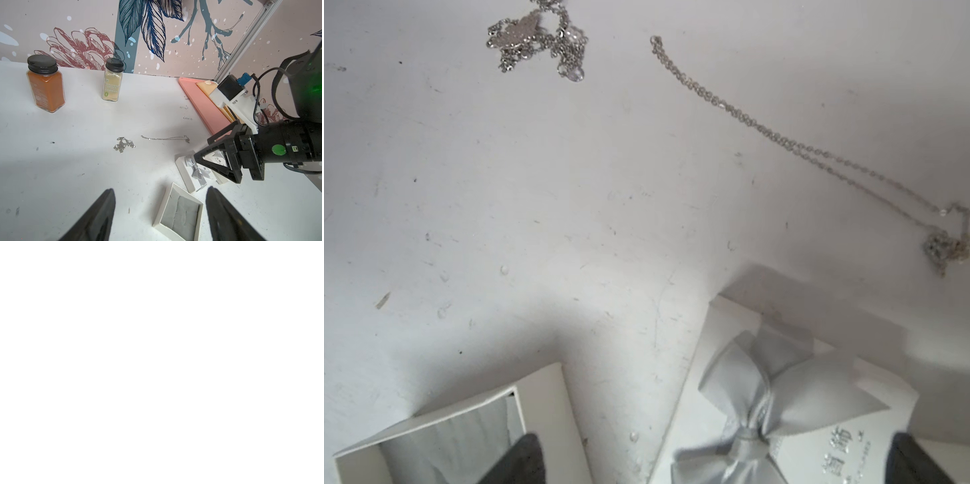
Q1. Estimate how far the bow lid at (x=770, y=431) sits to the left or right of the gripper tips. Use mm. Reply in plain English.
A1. The side offset from the fingertips to the bow lid at (x=770, y=431) works out to 17 mm to the right.

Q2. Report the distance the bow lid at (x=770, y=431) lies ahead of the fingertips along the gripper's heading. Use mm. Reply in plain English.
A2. Projected onto the approach axis, the distance from the fingertips to the bow lid at (x=770, y=431) comes to 37 mm.

